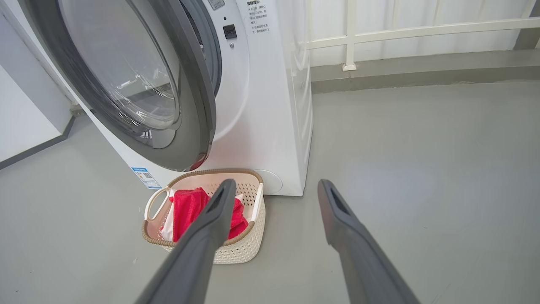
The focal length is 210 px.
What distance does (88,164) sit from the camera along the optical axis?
1.063 meters

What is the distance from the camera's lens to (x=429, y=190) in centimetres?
54.9

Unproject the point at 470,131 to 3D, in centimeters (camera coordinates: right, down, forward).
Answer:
(70.2, -7.7, 69.3)

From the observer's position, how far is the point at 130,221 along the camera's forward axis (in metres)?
0.691

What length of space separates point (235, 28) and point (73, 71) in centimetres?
41.2

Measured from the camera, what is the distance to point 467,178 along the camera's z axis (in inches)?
21.70

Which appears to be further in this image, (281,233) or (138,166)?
(138,166)

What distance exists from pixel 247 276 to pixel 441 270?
0.406m

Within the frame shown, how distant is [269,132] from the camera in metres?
0.487

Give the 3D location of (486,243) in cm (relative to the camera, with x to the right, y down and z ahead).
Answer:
(46.3, 19.2, 41.6)

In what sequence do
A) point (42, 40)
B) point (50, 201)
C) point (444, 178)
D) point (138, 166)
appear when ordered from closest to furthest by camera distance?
point (42, 40), point (444, 178), point (138, 166), point (50, 201)

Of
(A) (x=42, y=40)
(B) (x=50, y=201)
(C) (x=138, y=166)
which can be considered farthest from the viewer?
(B) (x=50, y=201)

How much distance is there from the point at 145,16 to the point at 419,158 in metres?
0.769

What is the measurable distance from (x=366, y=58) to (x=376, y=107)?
0.465 meters

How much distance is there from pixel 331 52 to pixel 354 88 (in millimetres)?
262

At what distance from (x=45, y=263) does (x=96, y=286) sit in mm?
277

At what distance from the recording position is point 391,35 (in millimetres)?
1060

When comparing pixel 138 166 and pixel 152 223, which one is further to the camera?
pixel 138 166

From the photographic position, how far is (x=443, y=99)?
2.911ft

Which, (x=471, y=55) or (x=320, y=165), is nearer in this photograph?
(x=320, y=165)

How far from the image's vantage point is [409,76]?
1.022m

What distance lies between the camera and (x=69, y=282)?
55.7 centimetres

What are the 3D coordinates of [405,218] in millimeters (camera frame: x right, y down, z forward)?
(338, 161, 505)
